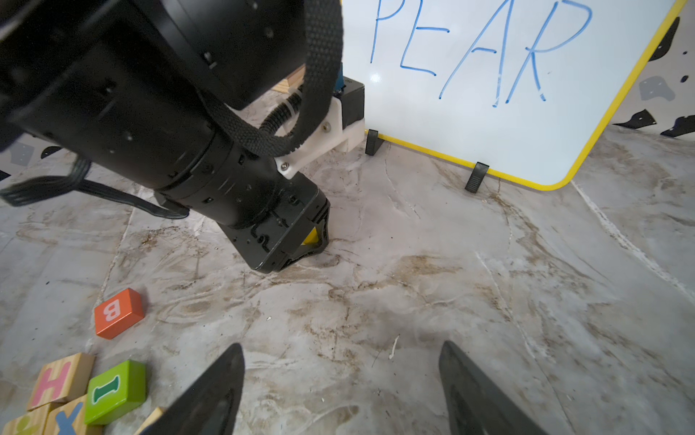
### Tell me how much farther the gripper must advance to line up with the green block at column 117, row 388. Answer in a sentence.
It's 4.3 centimetres.

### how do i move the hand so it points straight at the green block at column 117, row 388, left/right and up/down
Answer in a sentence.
Jog 16.6 centimetres left and 9.7 centimetres down.

